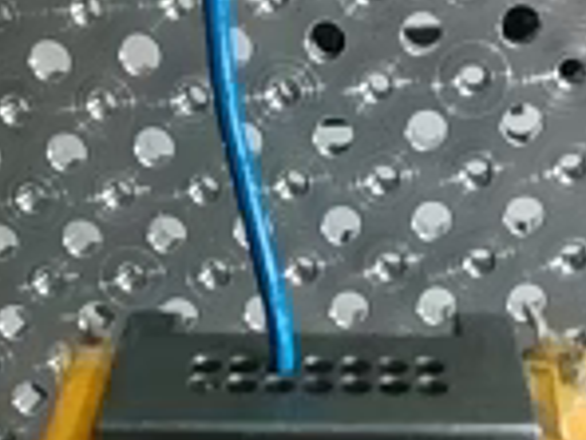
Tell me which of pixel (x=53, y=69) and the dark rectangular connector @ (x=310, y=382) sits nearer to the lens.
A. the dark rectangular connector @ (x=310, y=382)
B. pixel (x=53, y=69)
A. the dark rectangular connector @ (x=310, y=382)
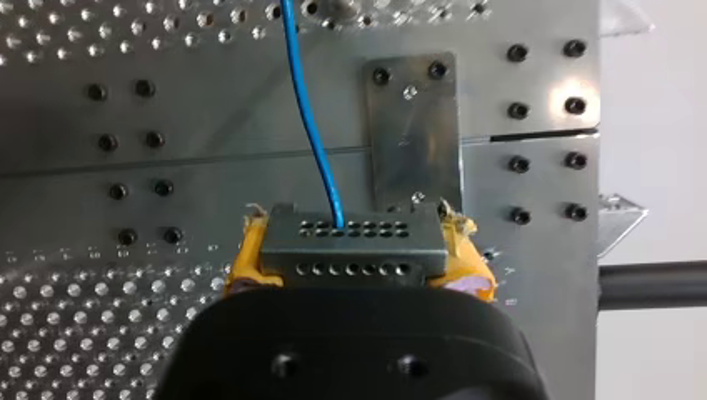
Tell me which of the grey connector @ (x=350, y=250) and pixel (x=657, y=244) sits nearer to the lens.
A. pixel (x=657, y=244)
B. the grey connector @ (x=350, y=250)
B. the grey connector @ (x=350, y=250)
